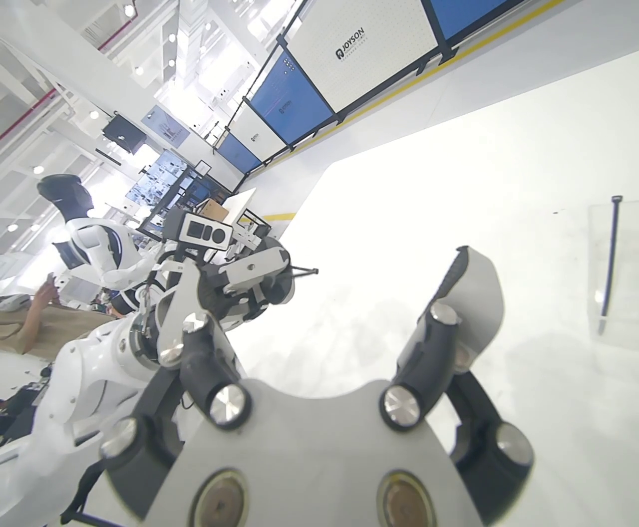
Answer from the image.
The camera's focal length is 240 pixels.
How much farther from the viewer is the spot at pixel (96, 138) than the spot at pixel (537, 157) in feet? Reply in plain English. From the camera, the spot at pixel (96, 138) is more distant than the spot at pixel (537, 157) by 14.3 ft.
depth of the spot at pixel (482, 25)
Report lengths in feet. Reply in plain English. From where the picture was taken, the spot at pixel (482, 25) is about 5.4 ft away.
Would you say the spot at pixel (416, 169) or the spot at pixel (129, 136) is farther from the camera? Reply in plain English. Comparing how far the spot at pixel (416, 169) and the spot at pixel (129, 136) are from the camera, the farther is the spot at pixel (129, 136).
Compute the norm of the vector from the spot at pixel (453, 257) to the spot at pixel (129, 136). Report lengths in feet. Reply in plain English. The distance from the spot at pixel (453, 257) to the spot at pixel (129, 136) is 20.1 ft.
